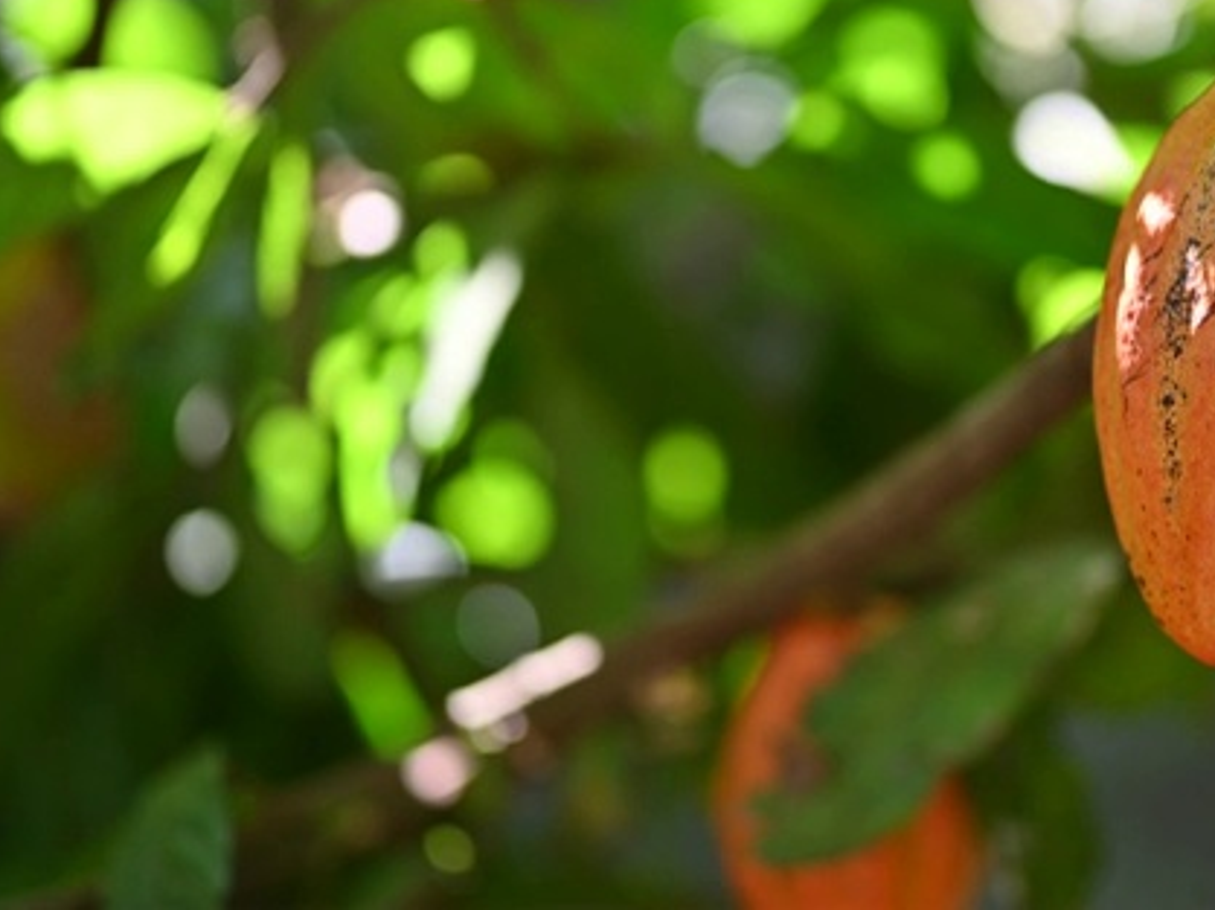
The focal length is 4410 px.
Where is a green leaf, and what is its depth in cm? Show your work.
Position in the image: (934, 696)
Edge pixels: (765, 856), (1097, 545)
Apparent size = sqrt((1097 - 765)^2 + (856 - 545)^2) = 455 px
Real size: about 17.1 cm
Depth = focal length * real size / apparent size = 4410 * 17.1 / 455 = 165.7 cm
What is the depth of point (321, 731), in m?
2.078
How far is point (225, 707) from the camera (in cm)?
207.6
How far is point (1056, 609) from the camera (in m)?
1.674
